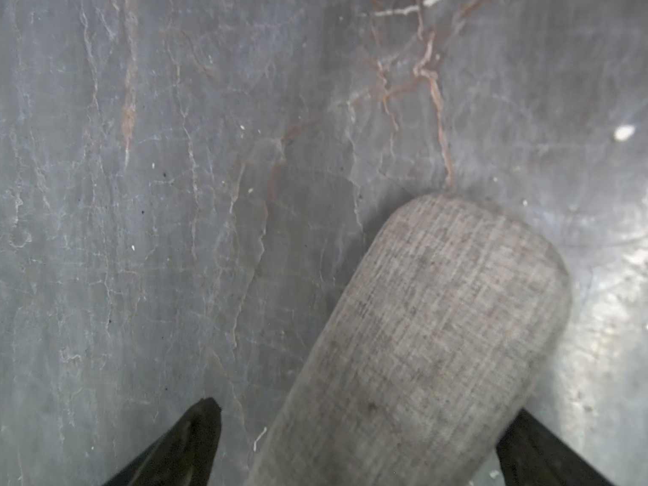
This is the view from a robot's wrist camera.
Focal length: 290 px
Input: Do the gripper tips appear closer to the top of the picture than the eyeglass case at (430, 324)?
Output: no
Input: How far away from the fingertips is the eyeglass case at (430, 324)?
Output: 3.8 cm
